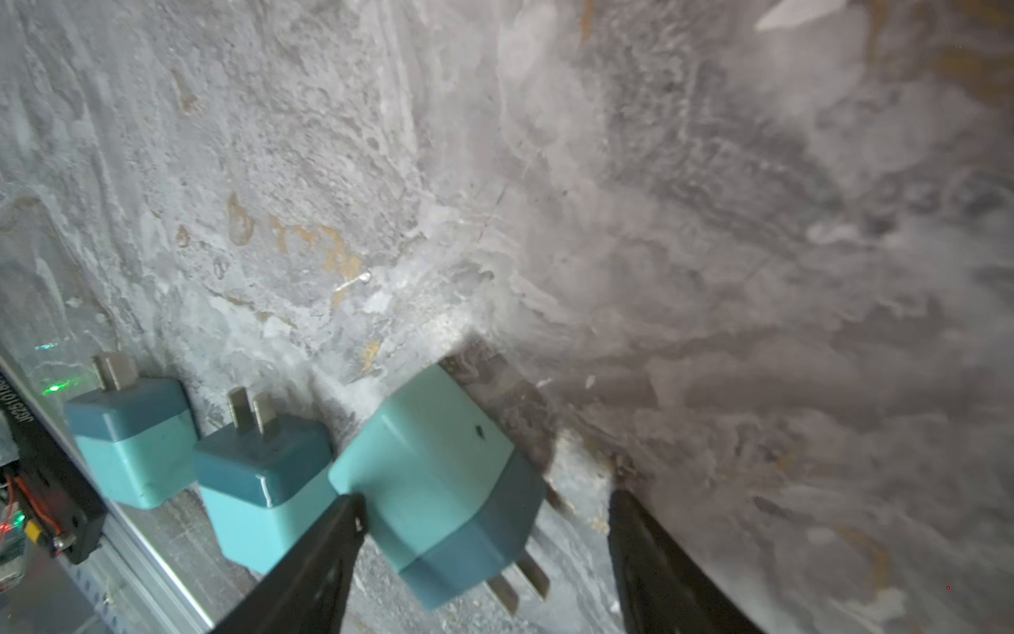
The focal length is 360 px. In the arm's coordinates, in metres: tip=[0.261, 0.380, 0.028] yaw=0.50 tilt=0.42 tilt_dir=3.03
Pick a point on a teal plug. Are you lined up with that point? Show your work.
Teal plug: at (433, 455)
Where the gripper would land: (493, 516)
Error right in the image ~ -0.011 m
Error up in the image ~ 0.022 m
Image right, in the arm's axes = (cos(yaw), sin(yaw)) = (cos(0.50), sin(0.50)) = (0.878, 0.479)
Image up, in the arm's axes = (-sin(yaw), cos(yaw)) = (-0.479, 0.878)
Move = error right * image right + error up * image up = -0.011 * (0.878, 0.479) + 0.022 * (-0.479, 0.878) = (-0.020, 0.014) m
Goal = tip + move = (0.261, 0.380) + (-0.020, 0.014) = (0.241, 0.394) m
Length of the move = sqrt((-0.020)**2 + 0.014**2) = 0.024 m
Lined up (within 0.02 m)? 0.024 >= 0.02, so no
